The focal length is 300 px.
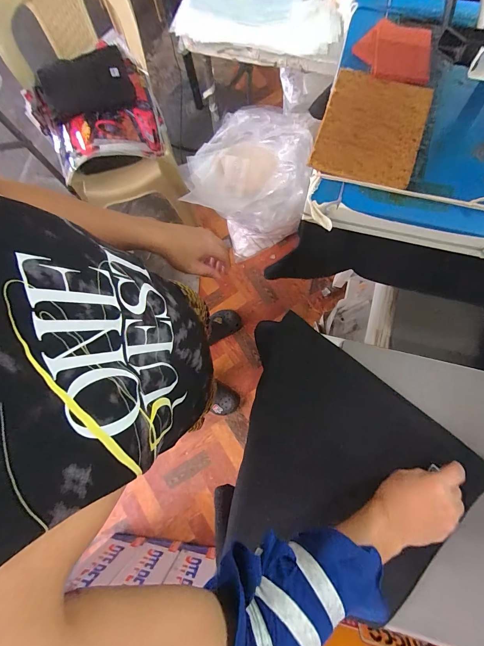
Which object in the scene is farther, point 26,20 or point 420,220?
point 26,20

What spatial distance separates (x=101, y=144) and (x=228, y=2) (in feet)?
1.786

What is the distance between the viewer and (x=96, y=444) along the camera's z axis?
0.217 metres

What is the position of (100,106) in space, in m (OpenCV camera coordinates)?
(-0.505, -0.768, 1.114)

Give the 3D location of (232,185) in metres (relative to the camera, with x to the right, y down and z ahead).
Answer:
(-0.036, -0.556, 1.243)

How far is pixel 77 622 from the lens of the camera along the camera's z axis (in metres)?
0.181

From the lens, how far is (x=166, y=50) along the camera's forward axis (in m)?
1.973

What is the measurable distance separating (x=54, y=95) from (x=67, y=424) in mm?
1325

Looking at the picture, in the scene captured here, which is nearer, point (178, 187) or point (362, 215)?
point (362, 215)

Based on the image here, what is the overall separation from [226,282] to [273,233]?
328 mm

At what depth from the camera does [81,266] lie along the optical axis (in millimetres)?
267

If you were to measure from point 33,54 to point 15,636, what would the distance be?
1.488 metres

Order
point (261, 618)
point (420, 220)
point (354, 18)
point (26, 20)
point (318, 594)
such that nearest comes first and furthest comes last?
point (261, 618) → point (318, 594) → point (420, 220) → point (354, 18) → point (26, 20)

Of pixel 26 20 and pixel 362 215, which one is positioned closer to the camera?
pixel 362 215

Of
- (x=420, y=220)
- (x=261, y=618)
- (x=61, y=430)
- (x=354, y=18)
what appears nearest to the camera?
(x=61, y=430)

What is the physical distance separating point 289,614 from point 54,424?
0.888 ft

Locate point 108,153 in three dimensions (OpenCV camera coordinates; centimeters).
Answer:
(-44.7, -56.6, 104.4)

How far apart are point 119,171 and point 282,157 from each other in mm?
623

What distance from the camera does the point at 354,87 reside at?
44.9 cm

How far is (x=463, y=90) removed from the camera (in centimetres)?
44.9

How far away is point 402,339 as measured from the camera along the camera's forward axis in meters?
0.576

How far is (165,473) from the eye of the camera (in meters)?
1.328

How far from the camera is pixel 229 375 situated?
1.458 metres
